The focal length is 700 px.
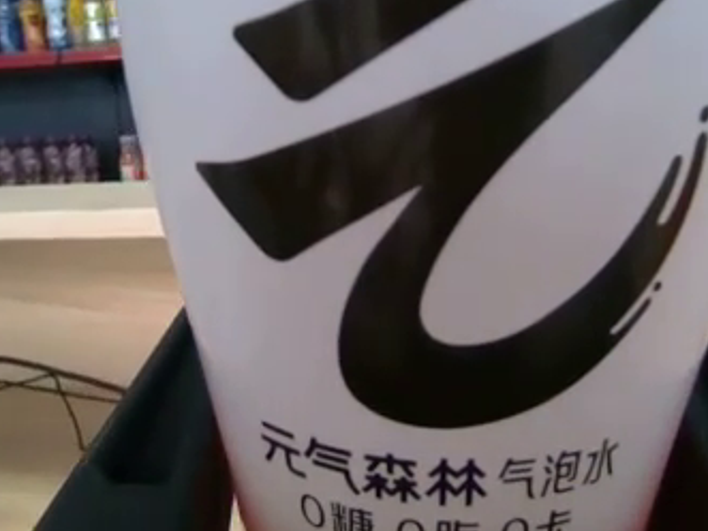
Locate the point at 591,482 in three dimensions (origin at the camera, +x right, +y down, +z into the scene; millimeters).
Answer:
(26, 24, 74)

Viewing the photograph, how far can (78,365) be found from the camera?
2.021 feet

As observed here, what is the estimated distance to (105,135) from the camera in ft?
6.964

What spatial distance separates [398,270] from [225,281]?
0.060ft

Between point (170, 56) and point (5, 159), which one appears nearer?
point (170, 56)

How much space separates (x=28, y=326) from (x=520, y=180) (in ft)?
2.086

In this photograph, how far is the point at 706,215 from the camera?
0.206 feet

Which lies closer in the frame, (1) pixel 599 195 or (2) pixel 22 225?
(1) pixel 599 195

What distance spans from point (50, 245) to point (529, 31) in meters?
0.592

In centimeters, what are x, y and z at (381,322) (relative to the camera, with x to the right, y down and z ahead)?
(0.3, 0.5, 6.4)

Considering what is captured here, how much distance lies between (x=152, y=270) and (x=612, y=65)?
21.69 inches

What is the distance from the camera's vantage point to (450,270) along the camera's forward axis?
0.199 feet

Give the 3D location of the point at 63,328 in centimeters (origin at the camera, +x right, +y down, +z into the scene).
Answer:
(-25.1, 5.5, 60.9)

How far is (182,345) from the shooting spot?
0.328ft

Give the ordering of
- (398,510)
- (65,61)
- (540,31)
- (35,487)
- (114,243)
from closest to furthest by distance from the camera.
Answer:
(540,31)
(398,510)
(35,487)
(114,243)
(65,61)

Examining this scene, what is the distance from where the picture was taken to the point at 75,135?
6.999 ft

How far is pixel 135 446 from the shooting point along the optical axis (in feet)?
0.279

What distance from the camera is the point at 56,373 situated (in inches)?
23.37

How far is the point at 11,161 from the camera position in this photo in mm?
2028

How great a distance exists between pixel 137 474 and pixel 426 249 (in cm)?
4.7

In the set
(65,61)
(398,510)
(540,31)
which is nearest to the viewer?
(540,31)

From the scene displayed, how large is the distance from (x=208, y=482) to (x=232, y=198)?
0.040 metres
